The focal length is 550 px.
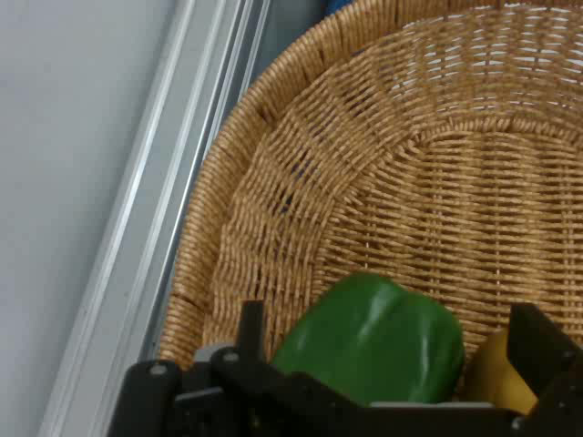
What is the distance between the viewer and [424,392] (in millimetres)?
211

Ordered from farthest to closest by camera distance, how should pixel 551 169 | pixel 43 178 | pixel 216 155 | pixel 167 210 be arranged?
pixel 167 210 > pixel 43 178 > pixel 551 169 > pixel 216 155

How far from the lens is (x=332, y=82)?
28.1 cm

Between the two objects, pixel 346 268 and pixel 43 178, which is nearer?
pixel 346 268

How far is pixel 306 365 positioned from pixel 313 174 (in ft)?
0.357

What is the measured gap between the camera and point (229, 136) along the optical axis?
0.256 meters

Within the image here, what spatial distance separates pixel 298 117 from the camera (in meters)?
0.281

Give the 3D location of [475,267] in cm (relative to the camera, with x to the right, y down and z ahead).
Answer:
(9.1, 2.5, 27.5)

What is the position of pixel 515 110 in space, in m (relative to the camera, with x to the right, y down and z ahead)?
(0.118, -0.057, 0.294)

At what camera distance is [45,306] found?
1.288 ft

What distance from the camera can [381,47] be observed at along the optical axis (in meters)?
0.278

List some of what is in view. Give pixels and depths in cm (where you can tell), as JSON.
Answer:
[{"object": "yellow pepper", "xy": [498, 379]}, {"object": "green pepper", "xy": [373, 342], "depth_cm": 22.2}]

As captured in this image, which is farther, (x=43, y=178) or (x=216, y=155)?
(x=43, y=178)

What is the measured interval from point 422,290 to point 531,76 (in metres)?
0.123

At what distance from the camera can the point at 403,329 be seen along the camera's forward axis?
22.1 cm

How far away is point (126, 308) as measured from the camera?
0.400 metres

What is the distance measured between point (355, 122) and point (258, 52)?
0.243m

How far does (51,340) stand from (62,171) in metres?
0.122
